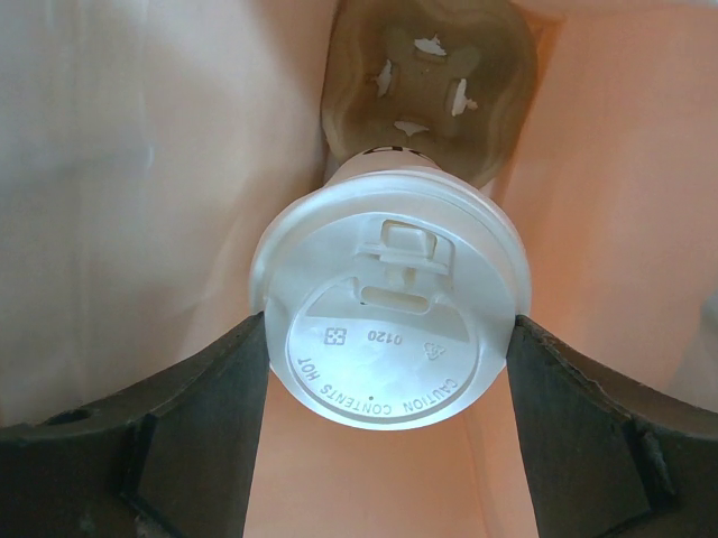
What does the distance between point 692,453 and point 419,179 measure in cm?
9.1

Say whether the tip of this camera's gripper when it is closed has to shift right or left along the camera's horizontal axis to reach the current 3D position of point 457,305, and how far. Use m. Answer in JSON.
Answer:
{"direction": "right", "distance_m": 0.019}

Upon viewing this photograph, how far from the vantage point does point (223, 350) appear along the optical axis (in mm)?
113

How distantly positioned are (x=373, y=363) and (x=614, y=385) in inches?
2.99

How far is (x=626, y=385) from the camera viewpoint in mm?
88

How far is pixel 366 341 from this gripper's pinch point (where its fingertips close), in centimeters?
0.9

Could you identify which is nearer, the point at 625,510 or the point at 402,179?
the point at 625,510

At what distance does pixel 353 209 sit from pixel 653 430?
86mm

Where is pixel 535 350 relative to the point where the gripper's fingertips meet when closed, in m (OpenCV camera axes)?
(0.033, 0.002, -0.035)

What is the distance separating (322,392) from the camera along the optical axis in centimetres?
15.5

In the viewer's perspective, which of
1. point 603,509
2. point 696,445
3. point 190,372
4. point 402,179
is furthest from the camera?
point 402,179

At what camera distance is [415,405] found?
0.502 ft

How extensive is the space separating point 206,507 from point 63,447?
4.8cm

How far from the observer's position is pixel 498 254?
0.432 feet

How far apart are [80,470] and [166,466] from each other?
2.3cm

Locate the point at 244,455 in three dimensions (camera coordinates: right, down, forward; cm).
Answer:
(-2.7, 4.5, 11.8)

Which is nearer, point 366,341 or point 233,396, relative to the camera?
point 233,396

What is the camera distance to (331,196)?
13.1 cm

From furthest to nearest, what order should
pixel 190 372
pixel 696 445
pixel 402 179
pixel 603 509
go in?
1. pixel 402 179
2. pixel 190 372
3. pixel 603 509
4. pixel 696 445

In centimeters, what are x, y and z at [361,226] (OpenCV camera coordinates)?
(0.1, -1.1, 12.9)

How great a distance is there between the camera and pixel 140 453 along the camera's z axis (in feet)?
0.23

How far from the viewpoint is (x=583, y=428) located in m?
0.09

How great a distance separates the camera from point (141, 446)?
0.07 m

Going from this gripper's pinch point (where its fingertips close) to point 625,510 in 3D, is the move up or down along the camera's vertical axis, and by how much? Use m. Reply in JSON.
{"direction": "down", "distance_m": 0.019}

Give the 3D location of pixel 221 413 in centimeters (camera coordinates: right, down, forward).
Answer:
(-2.8, 3.0, 10.3)

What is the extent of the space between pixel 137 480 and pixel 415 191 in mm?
91

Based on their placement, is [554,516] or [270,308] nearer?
[554,516]
